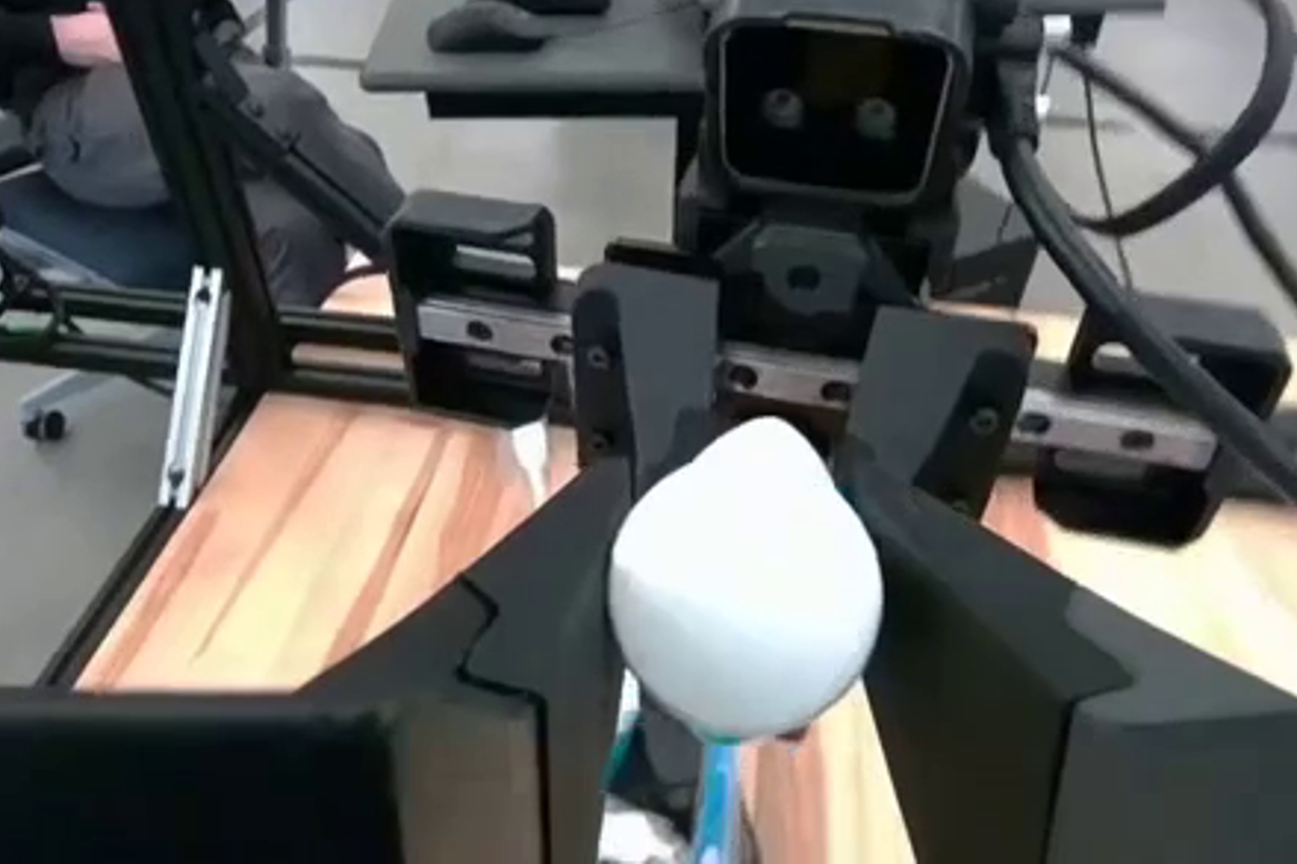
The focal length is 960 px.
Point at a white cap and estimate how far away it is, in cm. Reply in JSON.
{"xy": [747, 570], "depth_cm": 7.9}
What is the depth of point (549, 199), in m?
2.285
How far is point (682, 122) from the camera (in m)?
0.968
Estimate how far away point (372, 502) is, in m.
0.603
